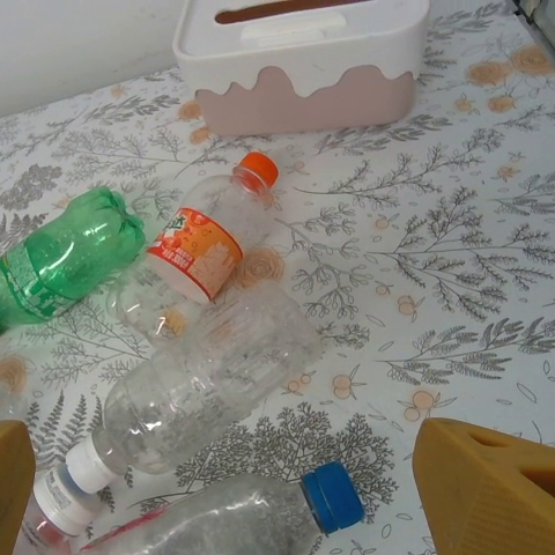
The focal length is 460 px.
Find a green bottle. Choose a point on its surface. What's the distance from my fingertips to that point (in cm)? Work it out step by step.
Where the fingertips would meet: pixel (223, 442), depth ≈ 9.4 cm
Green bottle: pixel (46, 266), depth ≈ 32.6 cm
Ahead = object depth − fingertip depth = 32.6 − 9.4 = 23.2 cm
Right of the fingertips ≈ -12.6 cm
Down from the fingertips ≈ -4.1 cm
Straight-line distance = √(ahead² + right² + down²) = √(23.2² + (-12.6)² + (-4.1)²) = 26.7 cm
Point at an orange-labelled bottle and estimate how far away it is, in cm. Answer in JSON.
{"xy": [197, 249], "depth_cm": 29.6}
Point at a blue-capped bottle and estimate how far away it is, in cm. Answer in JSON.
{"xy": [231, 520], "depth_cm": 22.2}
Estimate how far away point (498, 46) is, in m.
0.389
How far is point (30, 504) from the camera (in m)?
0.259
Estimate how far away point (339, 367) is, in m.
0.292
